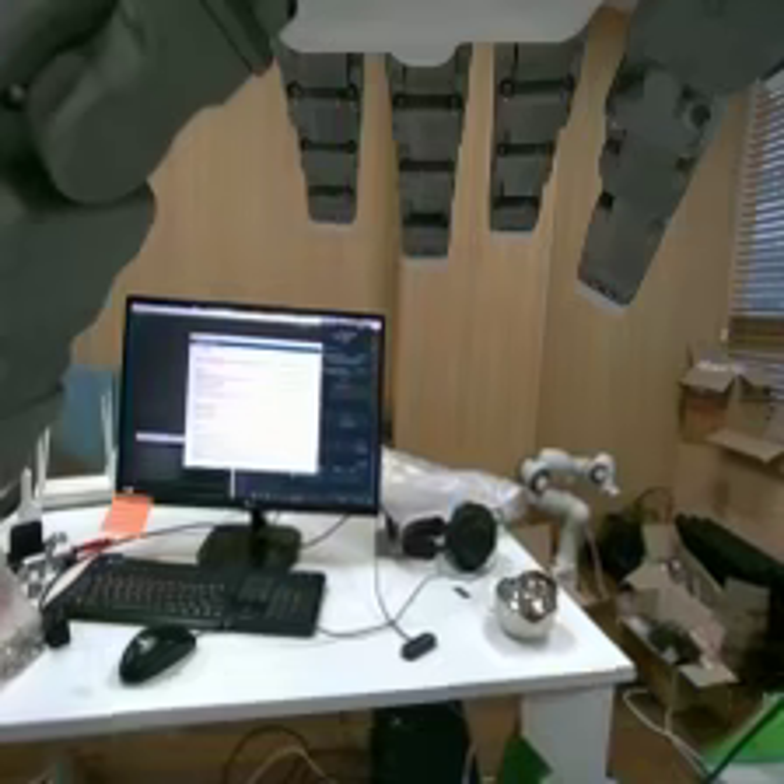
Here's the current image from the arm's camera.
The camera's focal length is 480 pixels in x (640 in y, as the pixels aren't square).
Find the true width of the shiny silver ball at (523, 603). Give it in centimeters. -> Roughly 10.6 centimeters.
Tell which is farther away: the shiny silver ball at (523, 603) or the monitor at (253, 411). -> The monitor.
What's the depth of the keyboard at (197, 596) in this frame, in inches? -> Roughly 33.1 inches.
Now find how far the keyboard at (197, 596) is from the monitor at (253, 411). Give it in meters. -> Roughly 0.298 meters.
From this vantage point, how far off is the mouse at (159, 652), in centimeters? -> Roughly 69.0 centimeters.
